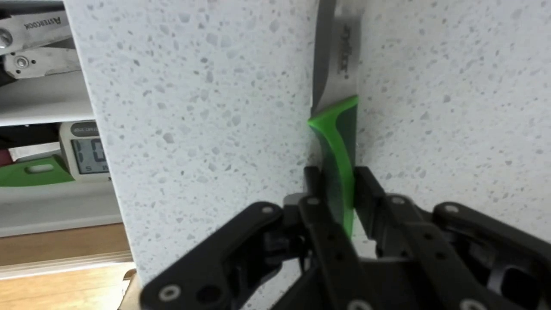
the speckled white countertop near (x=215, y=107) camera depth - 15.3 centimetres
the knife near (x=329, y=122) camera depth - 14.6 centimetres
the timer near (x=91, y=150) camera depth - 29.0 centimetres
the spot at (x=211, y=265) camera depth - 9.1 centimetres
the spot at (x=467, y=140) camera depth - 18.0 centimetres
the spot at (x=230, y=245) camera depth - 10.0 centimetres
